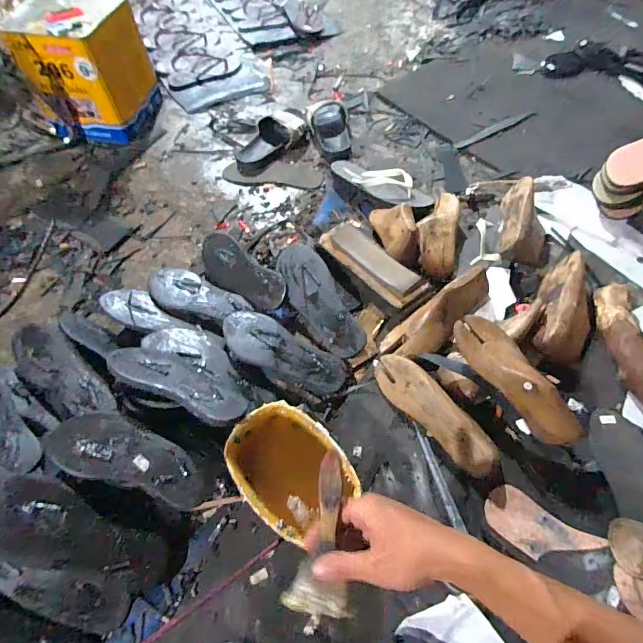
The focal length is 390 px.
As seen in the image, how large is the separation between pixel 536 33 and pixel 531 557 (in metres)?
1.56

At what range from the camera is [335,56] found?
127.9 centimetres

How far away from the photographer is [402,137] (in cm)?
104.5

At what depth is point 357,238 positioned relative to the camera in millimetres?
785

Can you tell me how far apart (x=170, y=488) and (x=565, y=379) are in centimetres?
64.1

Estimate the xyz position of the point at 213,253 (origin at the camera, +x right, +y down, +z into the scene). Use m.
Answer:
(-0.225, -0.143, 0.822)

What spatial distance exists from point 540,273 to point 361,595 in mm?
675

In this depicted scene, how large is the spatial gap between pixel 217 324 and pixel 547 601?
60.9cm

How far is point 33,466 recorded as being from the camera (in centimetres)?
55.0

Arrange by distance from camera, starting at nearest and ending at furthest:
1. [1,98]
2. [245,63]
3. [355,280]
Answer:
[355,280]
[1,98]
[245,63]

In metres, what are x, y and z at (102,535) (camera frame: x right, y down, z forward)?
(-0.299, 0.292, 0.536)

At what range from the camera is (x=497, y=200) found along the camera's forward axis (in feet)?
3.07

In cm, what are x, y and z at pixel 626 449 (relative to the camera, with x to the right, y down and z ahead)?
(46.1, 19.3, 59.4)

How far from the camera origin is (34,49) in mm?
882

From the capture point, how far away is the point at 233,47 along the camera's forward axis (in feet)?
4.18

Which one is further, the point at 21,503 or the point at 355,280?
the point at 355,280

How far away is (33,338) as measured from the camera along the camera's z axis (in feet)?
2.17

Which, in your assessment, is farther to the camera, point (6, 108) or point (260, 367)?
point (6, 108)

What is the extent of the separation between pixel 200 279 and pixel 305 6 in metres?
1.18

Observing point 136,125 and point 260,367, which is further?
point 136,125

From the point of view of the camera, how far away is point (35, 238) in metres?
0.91

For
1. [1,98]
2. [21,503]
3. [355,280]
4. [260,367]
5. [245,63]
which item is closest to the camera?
[21,503]

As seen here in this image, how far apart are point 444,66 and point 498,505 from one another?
1.23m
